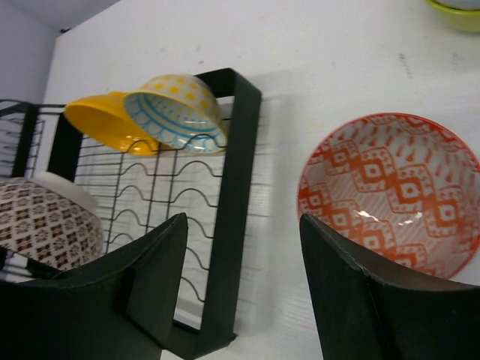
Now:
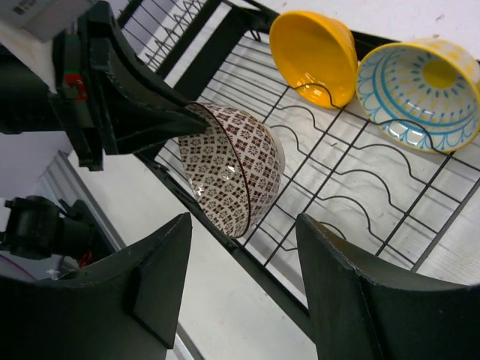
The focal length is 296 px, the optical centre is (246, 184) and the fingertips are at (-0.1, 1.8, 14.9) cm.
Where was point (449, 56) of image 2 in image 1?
[154, 89]
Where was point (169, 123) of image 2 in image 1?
out of view
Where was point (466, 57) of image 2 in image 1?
[172, 80]
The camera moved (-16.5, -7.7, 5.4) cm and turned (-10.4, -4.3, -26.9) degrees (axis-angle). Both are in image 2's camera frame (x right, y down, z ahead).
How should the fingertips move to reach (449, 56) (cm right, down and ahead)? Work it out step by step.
Same point in image 1: (154, 89)
Lens distortion: small
With the camera's turn undone = (154, 89) rotated by (10.4, 4.3, 26.9) degrees = (239, -1)
Shift in x = 239 − 449 = -210 px
Pixels from centre = 239 − 246 = -7 px
Depth = (focal length × move right − pixels from centre × move ahead) ÷ shift = (296 × (-16.5) − (-7) × 5.4) ÷ (-210) = (-4884 − (-37.8)) ÷ (-210) = -4846.2 ÷ (-210) = 23.1 cm
Right of the camera ≈ 16.2 cm
Down from the camera ≈ -10.1 cm
Offset = (right, down, depth) − fingertips = (16.2, -10.1, 23.1) − (-0.1, 1.8, 14.9) = (16.3, -11.9, 8.2) cm
Between the fingers? no
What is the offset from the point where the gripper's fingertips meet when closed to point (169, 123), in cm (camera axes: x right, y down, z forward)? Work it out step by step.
Same point in image 1: out of view, so can't triangulate
Estimated depth ≈ 23.6 cm
Right of the camera = (x − centre x) × depth ÷ focal length = (169 − 246) × 23.6 ÷ 296 = -6.1 cm
Down from the camera = (y − centre y) × depth ÷ focal length = (123 − 184) × 23.6 ÷ 296 = -4.9 cm
Offset = (right, down, depth) − fingertips = (-6.1, -4.9, 23.6) − (-0.1, 1.8, 14.9) = (-6.0, -6.7, 8.7) cm
Between the fingers? no
